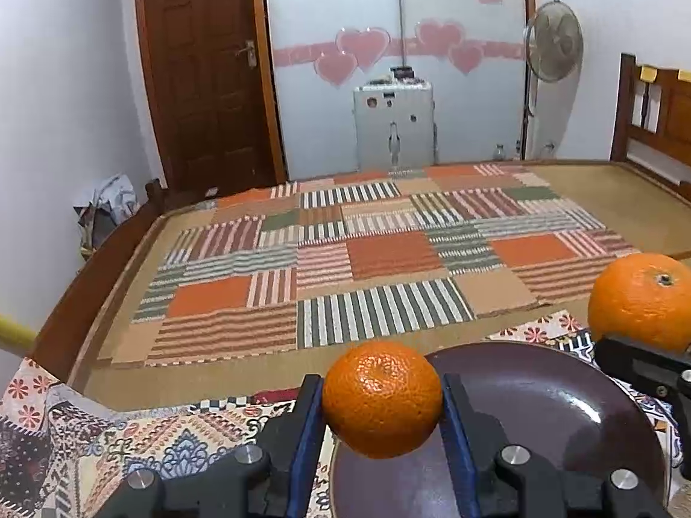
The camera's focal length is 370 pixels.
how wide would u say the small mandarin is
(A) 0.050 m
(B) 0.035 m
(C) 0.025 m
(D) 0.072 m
B
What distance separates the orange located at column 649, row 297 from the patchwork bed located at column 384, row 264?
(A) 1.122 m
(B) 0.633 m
B
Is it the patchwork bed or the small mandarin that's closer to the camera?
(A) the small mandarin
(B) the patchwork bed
A
